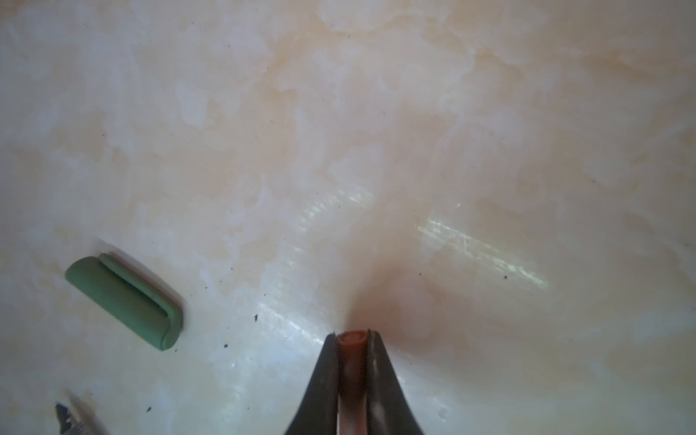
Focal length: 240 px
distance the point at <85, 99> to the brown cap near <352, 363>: 17 cm.
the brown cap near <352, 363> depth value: 8 cm.
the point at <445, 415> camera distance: 10 cm.
